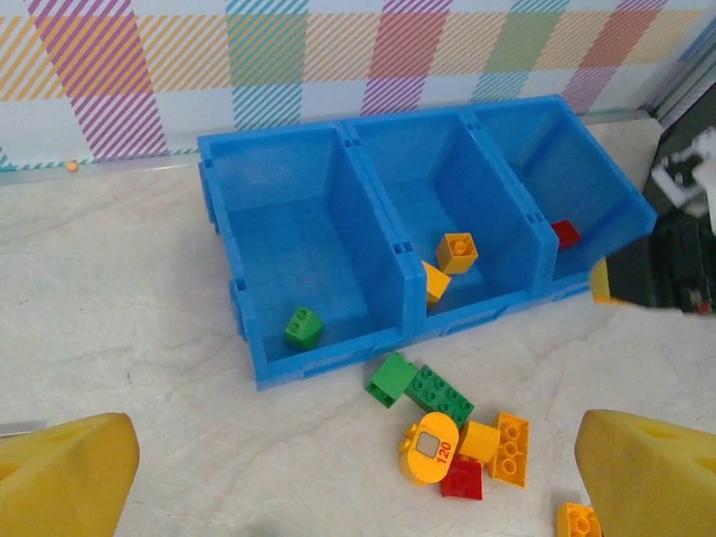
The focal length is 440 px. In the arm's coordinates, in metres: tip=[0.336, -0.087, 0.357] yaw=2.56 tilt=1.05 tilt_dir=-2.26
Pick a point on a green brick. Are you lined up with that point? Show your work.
Green brick: at (392, 379)
Where the gripper would land, going straight down: (284, 527)
Gap right in the picture ≈ 0.092 m
Gap up in the picture ≈ 0.123 m
Picture right, in the arm's axes = (cos(yaw), sin(yaw)) = (cos(2.56), sin(2.56)) = (-0.836, 0.549)
Picture up, in the arm's axes = (-sin(yaw), cos(yaw)) = (-0.549, -0.836)
Move = gap right × picture right + gap up × picture up = 0.092 × (-0.836, 0.549) + 0.123 × (-0.549, -0.836) = (-0.144, -0.052) m
Goal = tip + move = (0.336, -0.087) + (-0.144, -0.052) = (0.192, -0.139) m
Distance to move = √((-0.144)² + (-0.052)²) = 0.153 m
Lined up (within 0.02 m)? 0.153 ≥ 0.02, so no
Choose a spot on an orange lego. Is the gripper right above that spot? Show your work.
Orange lego: at (508, 467)
Where the gripper would land, going straight down: (284, 527)
Gap right in the picture ≈ 0.205 m
Gap up in the picture ≈ 0.050 m
Picture right, in the arm's axes = (cos(yaw), sin(yaw)) = (cos(2.56), sin(2.56)) = (-0.836, 0.549)
Picture up, in the arm's axes = (-sin(yaw), cos(yaw)) = (-0.549, -0.836)
Move = gap right × picture right + gap up × picture up = 0.205 × (-0.836, 0.549) + 0.050 × (-0.549, -0.836) = (-0.199, 0.071) m
Goal = tip + move = (0.336, -0.087) + (-0.199, 0.071) = (0.137, -0.016) m
Distance to move = √((-0.199)² + 0.071²) = 0.211 m
Lined up (within 0.02 m)? 0.211 ≥ 0.02, so no
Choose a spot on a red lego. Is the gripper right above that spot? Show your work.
Red lego: at (463, 480)
Where the gripper would land, going straight down: (284, 527)
Gap right in the picture ≈ 0.159 m
Gap up in the picture ≈ 0.037 m
Picture right, in the arm's axes = (cos(yaw), sin(yaw)) = (cos(2.56), sin(2.56)) = (-0.836, 0.549)
Picture up, in the arm's axes = (-sin(yaw), cos(yaw)) = (-0.549, -0.836)
Move = gap right × picture right + gap up × picture up = 0.159 × (-0.836, 0.549) + 0.037 × (-0.549, -0.836) = (-0.153, 0.056) m
Goal = tip + move = (0.336, -0.087) + (-0.153, 0.056) = (0.183, -0.031) m
Distance to move = √((-0.153)² + 0.056²) = 0.163 m
Lined up (within 0.02 m)? 0.163 ≥ 0.02, so no
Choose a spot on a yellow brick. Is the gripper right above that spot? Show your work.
Yellow brick: at (478, 442)
Where the gripper would land, going straight down: (284, 527)
Gap right in the picture ≈ 0.173 m
Gap up in the picture ≈ 0.068 m
Picture right, in the arm's axes = (cos(yaw), sin(yaw)) = (cos(2.56), sin(2.56)) = (-0.836, 0.549)
Picture up, in the arm's axes = (-sin(yaw), cos(yaw)) = (-0.549, -0.836)
Move = gap right × picture right + gap up × picture up = 0.173 × (-0.836, 0.549) + 0.068 × (-0.549, -0.836) = (-0.182, 0.038) m
Goal = tip + move = (0.336, -0.087) + (-0.182, 0.038) = (0.154, -0.049) m
Distance to move = √((-0.182)² + 0.038²) = 0.186 m
Lined up (within 0.02 m)? 0.186 ≥ 0.02, so no
